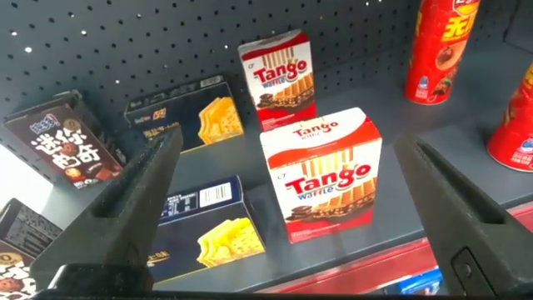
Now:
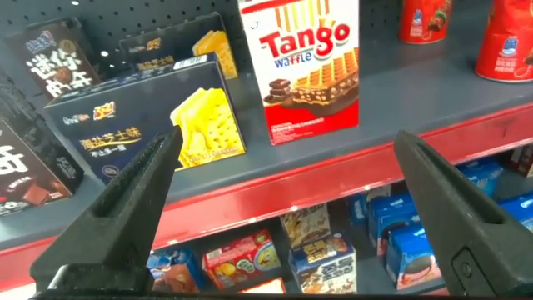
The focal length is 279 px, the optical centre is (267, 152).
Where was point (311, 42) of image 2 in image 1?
[334, 180]
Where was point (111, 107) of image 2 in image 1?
hidden
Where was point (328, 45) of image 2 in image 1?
[349, 180]
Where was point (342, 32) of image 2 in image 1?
[363, 169]
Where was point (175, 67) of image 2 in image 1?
[202, 202]
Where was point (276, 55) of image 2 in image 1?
[300, 192]
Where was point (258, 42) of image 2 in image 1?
[284, 186]
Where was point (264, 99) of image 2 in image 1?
[286, 218]
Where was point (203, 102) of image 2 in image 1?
[229, 228]
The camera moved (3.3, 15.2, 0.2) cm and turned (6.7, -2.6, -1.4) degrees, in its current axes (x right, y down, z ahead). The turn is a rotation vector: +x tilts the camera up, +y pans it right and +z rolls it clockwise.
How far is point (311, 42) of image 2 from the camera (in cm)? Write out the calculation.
Same point in image 1: (334, 180)
Lens distortion: small
Corrected for the turn = (334, 180) rotated by (-6.7, 2.6, 1.4) degrees = (348, 216)
Disparity in y = 216 - 42 = 174 px
Pixels from centre = 216 - 152 = 64 px
Depth = (focal length · move down - pixels from centre · move ahead) / disparity = (279 · 15.2 - 64 · 0.2) / 174 = (4240.8 - 12.8) / 174 = 4228 / 174 = 24.3 cm
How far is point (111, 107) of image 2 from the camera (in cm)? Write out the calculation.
Same point in image 1: hidden, so can't triangulate
Depth ≈ 25.4 cm
